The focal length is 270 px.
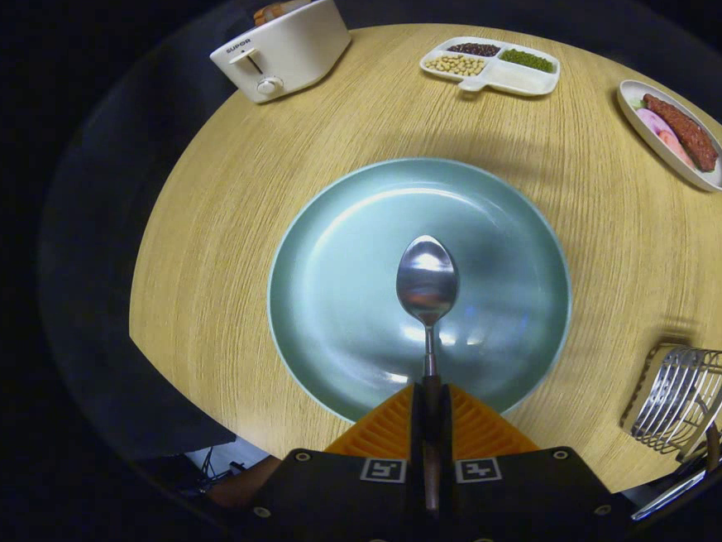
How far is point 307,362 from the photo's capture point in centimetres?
19.9

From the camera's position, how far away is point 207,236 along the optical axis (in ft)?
0.95

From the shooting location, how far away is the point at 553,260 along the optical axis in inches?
5.49

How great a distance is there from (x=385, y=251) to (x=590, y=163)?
210 mm

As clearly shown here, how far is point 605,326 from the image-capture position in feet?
0.45

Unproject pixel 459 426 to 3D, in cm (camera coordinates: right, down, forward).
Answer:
(3.3, 6.9, 8.3)

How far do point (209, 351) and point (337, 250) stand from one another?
20.1 centimetres

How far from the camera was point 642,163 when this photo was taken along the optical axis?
13.7cm

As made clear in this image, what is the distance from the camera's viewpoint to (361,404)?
0.18 meters

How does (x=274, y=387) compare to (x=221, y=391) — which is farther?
(x=221, y=391)

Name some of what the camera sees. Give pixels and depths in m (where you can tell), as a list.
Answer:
- teal plate (327, 300): 0.208 m
- wire cutlery holder (686, 404)
- spoon (427, 282): 0.170 m

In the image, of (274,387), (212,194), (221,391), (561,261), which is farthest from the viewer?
(212,194)

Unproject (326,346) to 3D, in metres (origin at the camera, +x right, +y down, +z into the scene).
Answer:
(-0.029, 0.065, 0.201)

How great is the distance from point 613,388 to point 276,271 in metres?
0.29

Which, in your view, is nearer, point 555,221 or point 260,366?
point 555,221

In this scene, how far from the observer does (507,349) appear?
0.15 metres

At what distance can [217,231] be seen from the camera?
0.28 meters

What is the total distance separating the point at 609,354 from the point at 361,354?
194mm
